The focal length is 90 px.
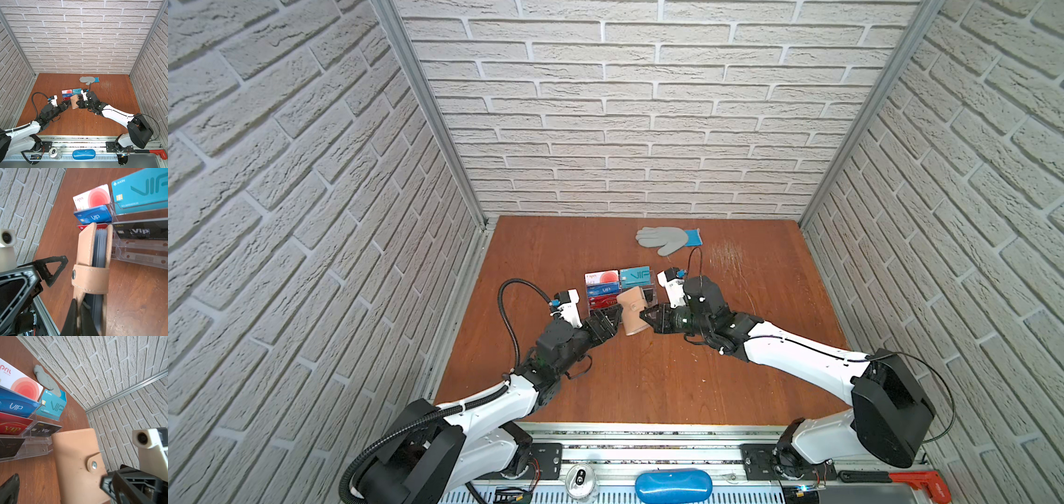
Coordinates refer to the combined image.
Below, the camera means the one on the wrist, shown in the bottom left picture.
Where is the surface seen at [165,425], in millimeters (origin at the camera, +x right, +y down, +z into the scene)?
(502, 35, 700)

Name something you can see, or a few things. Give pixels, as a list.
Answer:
- clear acrylic stand [36,446]

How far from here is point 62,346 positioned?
0.44 meters

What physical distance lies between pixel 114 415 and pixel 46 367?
621mm

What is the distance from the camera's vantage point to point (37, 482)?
0.20m

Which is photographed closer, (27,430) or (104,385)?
(27,430)

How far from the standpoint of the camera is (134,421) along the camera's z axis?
2.547ft

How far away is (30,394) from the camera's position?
0.16m

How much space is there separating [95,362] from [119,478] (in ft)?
1.96

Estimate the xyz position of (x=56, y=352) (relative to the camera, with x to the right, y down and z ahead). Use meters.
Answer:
(-0.137, -0.307, 0.454)

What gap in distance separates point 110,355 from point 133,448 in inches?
22.62

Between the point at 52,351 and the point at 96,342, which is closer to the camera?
the point at 52,351

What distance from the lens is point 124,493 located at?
0.08 meters

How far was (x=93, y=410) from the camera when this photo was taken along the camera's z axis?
0.92 m

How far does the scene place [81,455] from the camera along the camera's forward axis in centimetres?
14.0

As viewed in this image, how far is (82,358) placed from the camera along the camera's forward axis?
0.53m

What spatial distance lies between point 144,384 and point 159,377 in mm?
90

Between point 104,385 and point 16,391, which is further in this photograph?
point 104,385
